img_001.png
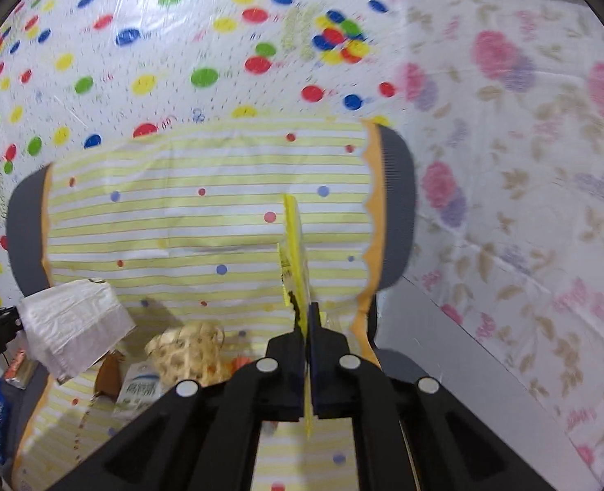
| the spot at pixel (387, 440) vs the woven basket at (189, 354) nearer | The spot at pixel (387, 440) |
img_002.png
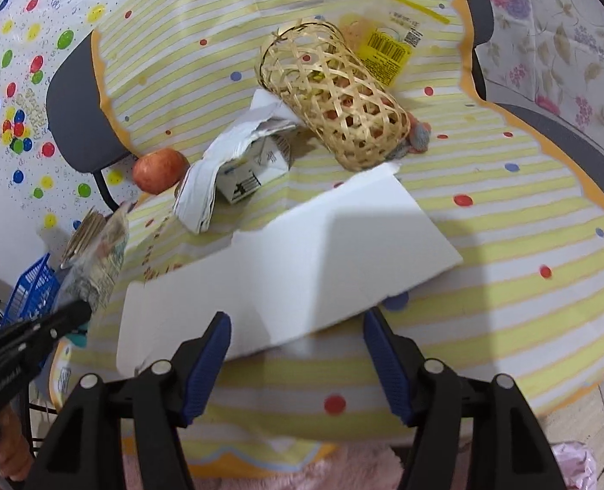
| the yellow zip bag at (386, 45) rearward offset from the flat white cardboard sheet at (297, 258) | 5 cm |
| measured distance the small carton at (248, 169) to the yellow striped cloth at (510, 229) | 21 cm |
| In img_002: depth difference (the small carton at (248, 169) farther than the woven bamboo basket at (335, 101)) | 5 cm |
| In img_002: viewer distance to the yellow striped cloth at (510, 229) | 13 cm |
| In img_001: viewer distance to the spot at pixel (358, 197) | 33 cm |
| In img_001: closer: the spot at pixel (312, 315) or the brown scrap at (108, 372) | The spot at pixel (312, 315) |
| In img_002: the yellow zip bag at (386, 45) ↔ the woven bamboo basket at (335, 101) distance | 12 cm |
